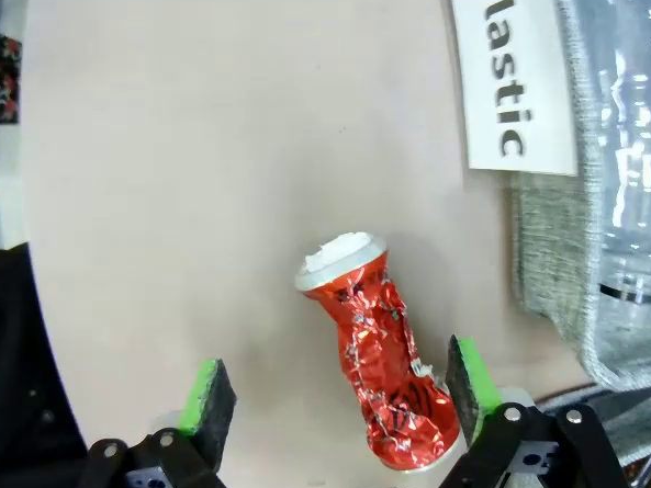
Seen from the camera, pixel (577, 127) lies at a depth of 12.6 centimetres.
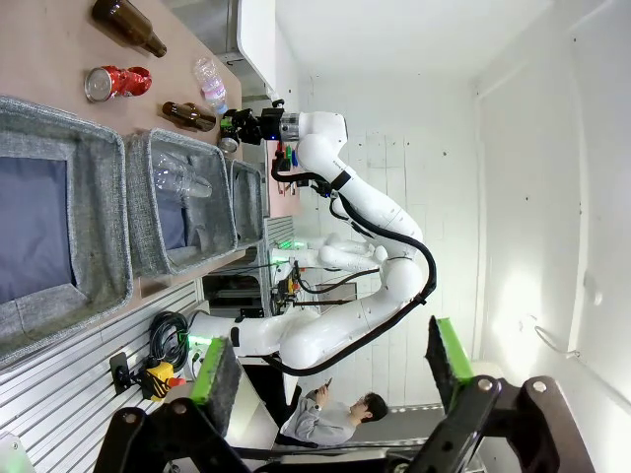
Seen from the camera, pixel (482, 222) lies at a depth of 315.9 centimetres.
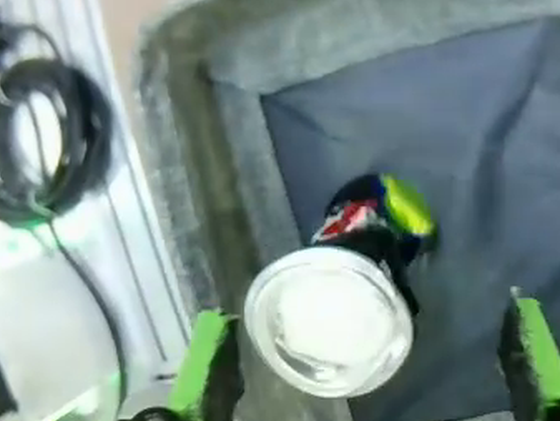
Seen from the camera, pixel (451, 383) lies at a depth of 31.4 centimetres.
